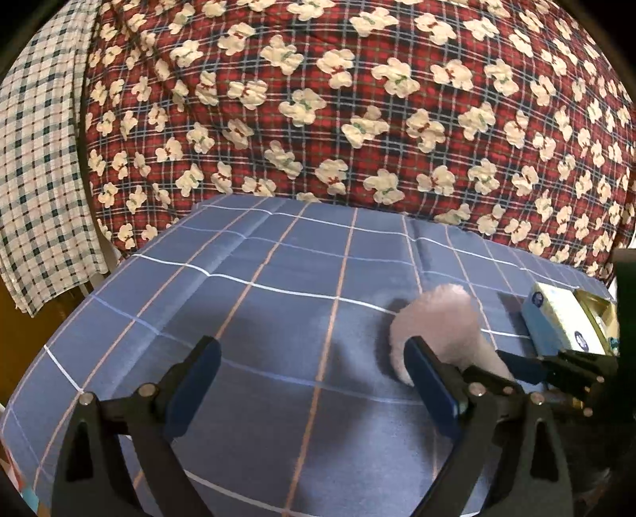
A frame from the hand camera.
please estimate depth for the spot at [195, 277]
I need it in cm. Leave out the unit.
24.5
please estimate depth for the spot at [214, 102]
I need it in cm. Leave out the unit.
34.8
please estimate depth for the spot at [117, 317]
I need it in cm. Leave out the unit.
18.2
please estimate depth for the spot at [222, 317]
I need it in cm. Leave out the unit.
20.4
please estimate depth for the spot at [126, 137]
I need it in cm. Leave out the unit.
40.8
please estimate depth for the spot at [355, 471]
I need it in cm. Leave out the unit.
10.8
